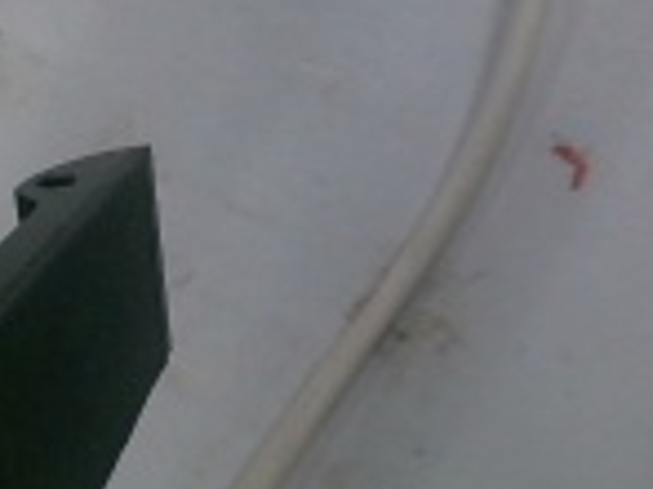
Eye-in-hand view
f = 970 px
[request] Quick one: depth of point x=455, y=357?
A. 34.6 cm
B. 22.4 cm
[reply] B.
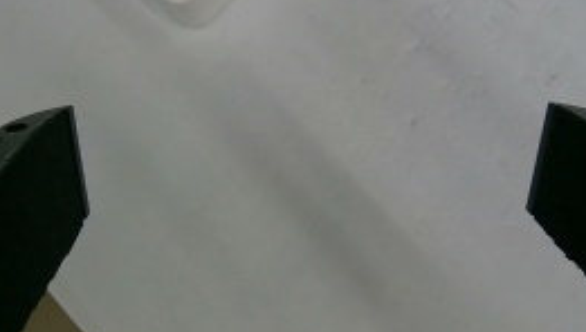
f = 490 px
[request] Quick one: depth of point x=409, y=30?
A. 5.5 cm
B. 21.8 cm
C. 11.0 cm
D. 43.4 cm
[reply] B.
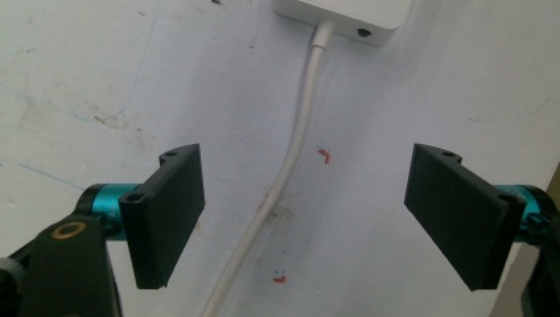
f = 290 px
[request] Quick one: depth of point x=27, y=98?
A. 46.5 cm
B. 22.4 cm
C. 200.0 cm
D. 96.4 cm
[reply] B.
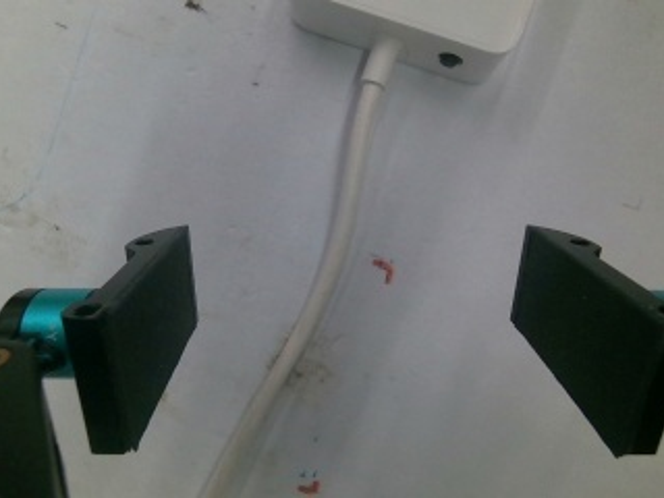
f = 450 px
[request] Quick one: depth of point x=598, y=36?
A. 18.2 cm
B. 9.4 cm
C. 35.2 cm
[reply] A.
